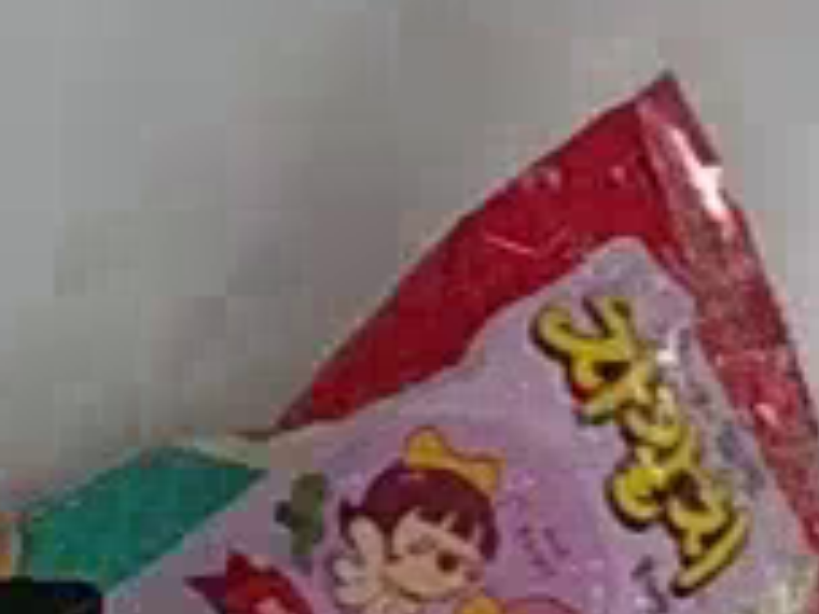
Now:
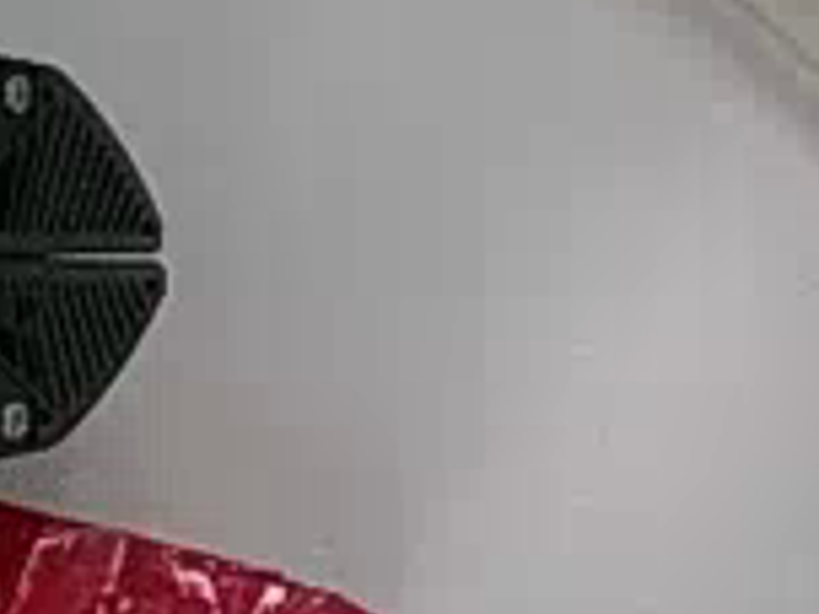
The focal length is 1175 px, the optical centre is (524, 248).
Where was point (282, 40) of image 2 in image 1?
out of view
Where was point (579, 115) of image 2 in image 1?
out of view
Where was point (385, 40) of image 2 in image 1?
out of view
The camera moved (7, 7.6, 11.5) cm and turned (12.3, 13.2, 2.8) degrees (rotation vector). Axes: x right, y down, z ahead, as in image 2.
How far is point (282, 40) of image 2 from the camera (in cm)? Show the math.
In image 1: out of view, so can't triangulate
Estimated depth ≈ 27.4 cm
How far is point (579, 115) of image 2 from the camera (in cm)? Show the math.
In image 1: out of view, so can't triangulate
Estimated depth ≈ 32.5 cm
